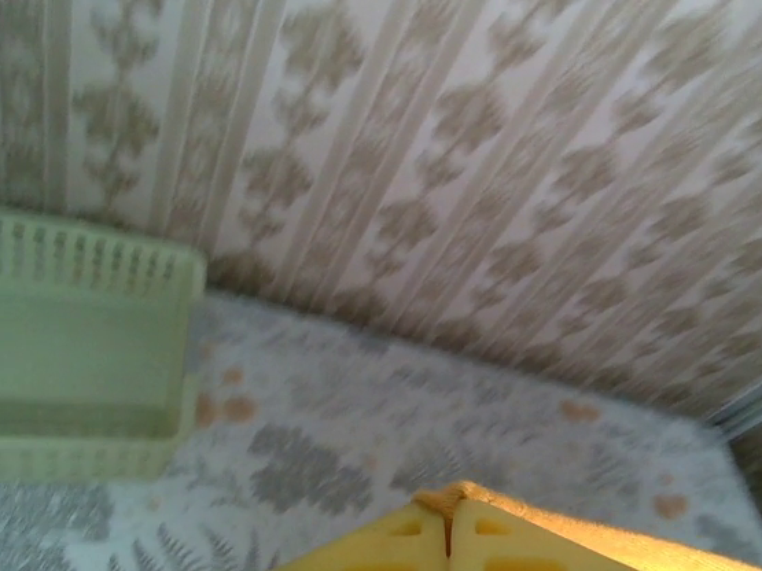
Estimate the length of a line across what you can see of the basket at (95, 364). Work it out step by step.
Real size ≈ 21.8 cm
Edge pixels: (99, 227), (99, 478)
Apparent size = 478 − 227 = 251 px
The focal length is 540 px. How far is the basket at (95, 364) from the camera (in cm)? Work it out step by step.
Distance = focal length × real size / apparent size = 540 × 21.8 / 251 = 46.9 cm
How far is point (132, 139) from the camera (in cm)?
47.9
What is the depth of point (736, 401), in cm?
92.8
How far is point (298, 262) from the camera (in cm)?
60.5
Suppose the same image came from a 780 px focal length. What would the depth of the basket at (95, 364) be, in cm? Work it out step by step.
Distance = focal length × real size / apparent size = 780 × 21.8 / 251 = 67.7 cm
